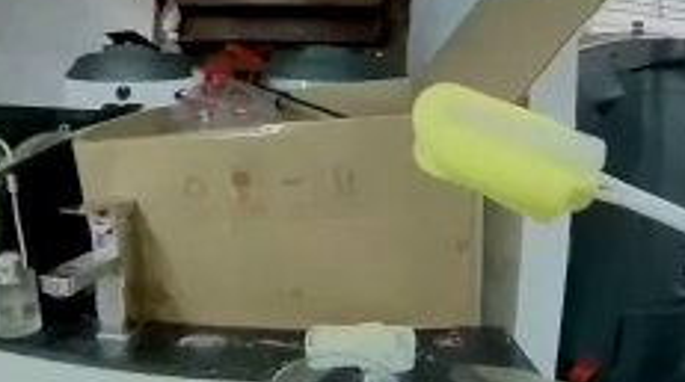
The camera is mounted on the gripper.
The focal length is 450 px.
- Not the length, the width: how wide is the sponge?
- Roughly 1.5 inches.
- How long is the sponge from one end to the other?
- Roughly 3.3 inches.
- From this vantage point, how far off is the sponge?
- Roughly 7.1 inches.
